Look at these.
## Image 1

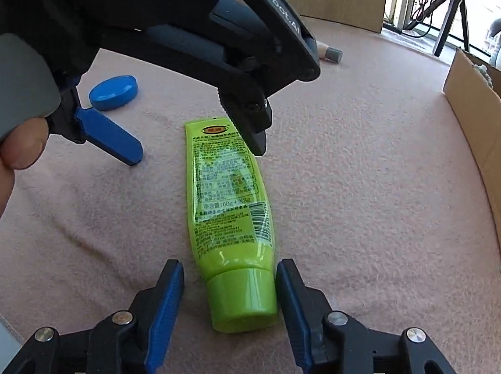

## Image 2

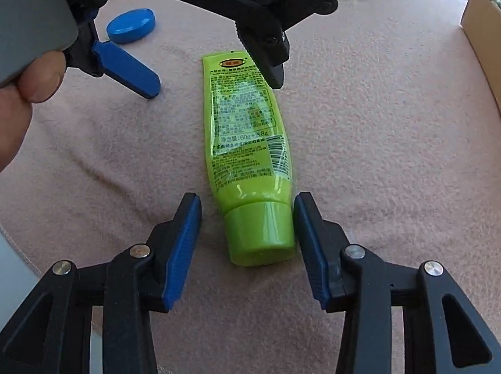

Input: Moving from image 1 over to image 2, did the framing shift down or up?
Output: down
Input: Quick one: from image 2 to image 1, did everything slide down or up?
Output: down
